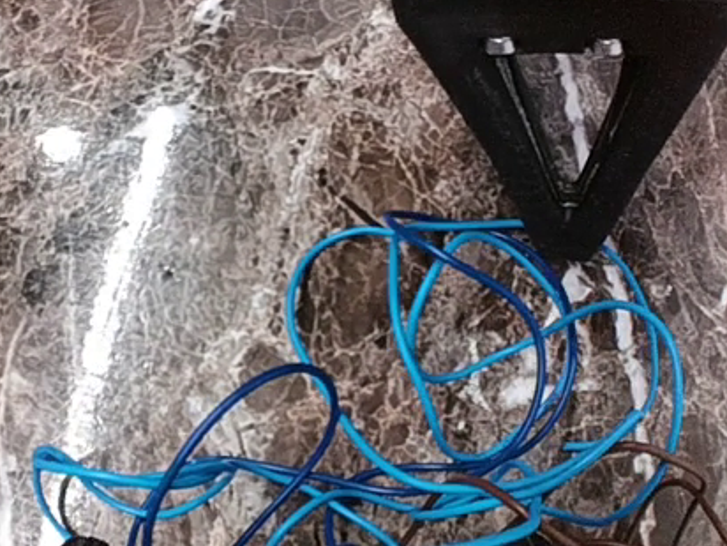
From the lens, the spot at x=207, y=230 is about 6.0 inches away.
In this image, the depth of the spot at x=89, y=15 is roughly 6.6 inches.
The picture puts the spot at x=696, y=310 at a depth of 6.4 inches.
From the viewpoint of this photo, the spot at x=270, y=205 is 6.2 inches away.
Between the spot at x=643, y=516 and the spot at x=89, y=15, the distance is 8.8 inches.
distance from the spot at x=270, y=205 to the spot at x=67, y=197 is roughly 2.2 inches
